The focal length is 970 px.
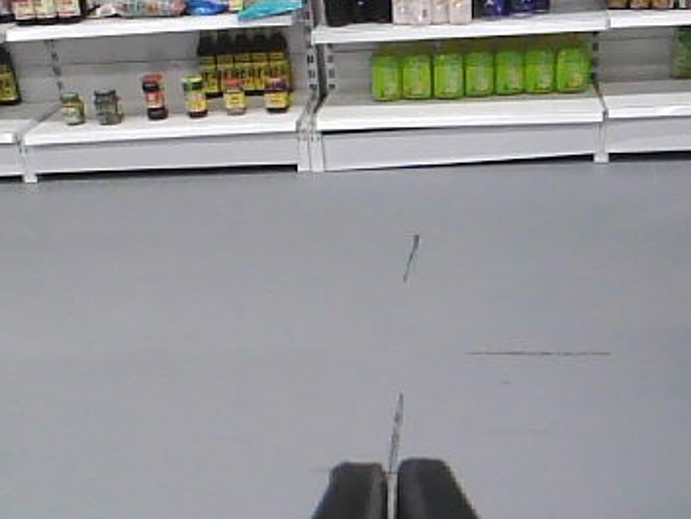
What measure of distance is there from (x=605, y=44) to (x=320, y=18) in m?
0.961

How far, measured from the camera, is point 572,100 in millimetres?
3082

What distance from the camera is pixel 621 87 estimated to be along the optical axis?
3.176 m

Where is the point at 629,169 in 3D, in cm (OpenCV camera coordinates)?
(85.7, -27.2, 292.0)

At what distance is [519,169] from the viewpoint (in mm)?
2997

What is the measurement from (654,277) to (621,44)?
1253 millimetres

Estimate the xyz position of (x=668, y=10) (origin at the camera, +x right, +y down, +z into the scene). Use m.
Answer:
(0.968, -0.747, 2.917)

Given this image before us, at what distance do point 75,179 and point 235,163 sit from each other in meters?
0.546

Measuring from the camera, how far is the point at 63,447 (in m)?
1.807

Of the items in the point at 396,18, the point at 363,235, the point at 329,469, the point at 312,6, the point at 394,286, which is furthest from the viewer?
the point at 312,6

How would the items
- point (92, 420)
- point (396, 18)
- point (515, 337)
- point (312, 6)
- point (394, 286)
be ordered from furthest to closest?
1. point (312, 6)
2. point (396, 18)
3. point (394, 286)
4. point (515, 337)
5. point (92, 420)

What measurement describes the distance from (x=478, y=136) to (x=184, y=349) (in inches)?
52.03

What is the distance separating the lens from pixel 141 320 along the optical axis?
2.265 metres

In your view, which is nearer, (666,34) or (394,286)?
(394,286)

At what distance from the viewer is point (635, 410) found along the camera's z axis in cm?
176.0

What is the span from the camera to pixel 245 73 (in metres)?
3.293

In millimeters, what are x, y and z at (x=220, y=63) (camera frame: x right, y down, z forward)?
(-419, -653, 3289)

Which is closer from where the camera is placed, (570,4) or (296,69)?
(570,4)

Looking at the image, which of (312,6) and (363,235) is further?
(312,6)

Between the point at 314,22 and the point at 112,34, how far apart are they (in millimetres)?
657

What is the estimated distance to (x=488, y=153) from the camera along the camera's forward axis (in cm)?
305.5

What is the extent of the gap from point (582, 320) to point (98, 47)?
2.133 metres

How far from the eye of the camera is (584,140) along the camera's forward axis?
2992 mm
